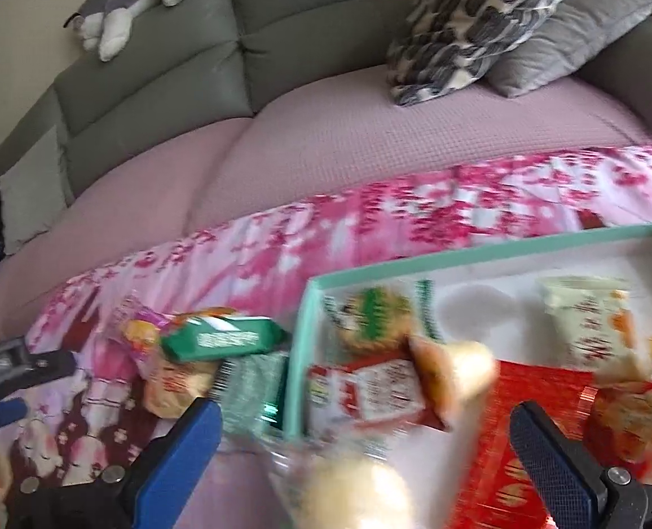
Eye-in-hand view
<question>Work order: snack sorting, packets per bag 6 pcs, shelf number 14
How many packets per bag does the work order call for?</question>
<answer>The work order calls for 6 pcs per bag.</answer>
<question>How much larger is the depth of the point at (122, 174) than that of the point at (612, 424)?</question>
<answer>743 mm</answer>
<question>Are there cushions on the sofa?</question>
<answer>Yes, there are cushions on the sofa.</answer>
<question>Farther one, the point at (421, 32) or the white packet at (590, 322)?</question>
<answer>The point at (421, 32)</answer>
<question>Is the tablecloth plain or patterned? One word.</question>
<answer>Patterned</answer>
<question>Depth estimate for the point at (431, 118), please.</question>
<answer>426 mm</answer>
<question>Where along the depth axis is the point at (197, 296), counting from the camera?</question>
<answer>333 mm</answer>
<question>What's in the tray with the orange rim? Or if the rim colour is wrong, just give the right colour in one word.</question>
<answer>Green</answer>
